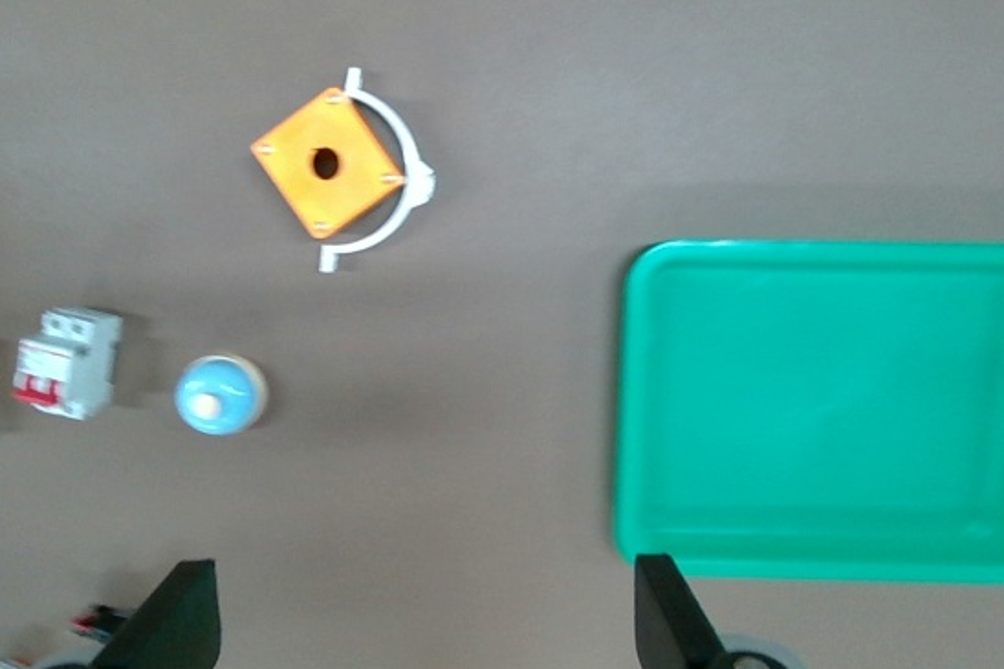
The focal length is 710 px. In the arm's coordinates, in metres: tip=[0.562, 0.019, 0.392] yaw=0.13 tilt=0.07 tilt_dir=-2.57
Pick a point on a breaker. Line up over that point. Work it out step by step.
Breaker: pixel (65, 365)
Where the gripper would land: (484, 314)
Error right in the image ≈ -0.298 m
Error up in the image ≈ -0.025 m
Image right, in the arm's axes = (cos(yaw), sin(yaw)) = (cos(0.13), sin(0.13)) = (0.992, 0.130)
Image up, in the arm's axes = (-sin(yaw), cos(yaw)) = (-0.130, 0.992)
Move = error right × image right + error up × image up = -0.298 × (0.992, 0.130) + (-0.025) × (-0.130, 0.992) = (-0.292, -0.064) m
Target = tip + move = (0.562, 0.019) + (-0.292, -0.064) = (0.270, -0.045) m
Distance to move = √((-0.292)² + (-0.064)²) = 0.299 m
Lined up already (within 0.02 m)? 0.299 ≥ 0.02, so no
